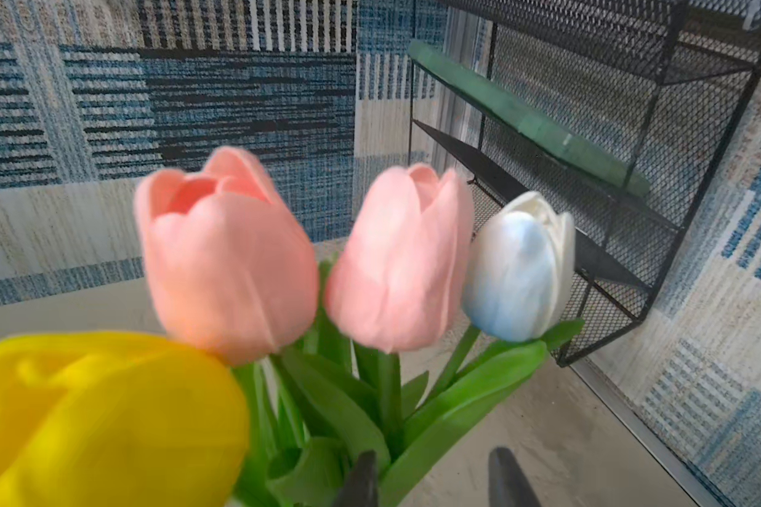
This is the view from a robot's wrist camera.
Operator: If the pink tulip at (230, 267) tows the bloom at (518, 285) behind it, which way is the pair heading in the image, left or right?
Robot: left
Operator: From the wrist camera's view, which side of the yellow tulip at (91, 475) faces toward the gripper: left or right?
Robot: right
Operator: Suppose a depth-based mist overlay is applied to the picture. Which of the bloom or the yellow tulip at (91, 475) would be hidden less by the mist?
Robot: the yellow tulip
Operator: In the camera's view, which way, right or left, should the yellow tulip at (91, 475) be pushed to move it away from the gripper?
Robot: left
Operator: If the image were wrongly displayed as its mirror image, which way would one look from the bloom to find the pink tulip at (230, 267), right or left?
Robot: right
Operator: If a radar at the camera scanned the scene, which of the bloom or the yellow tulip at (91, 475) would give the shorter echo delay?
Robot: the yellow tulip
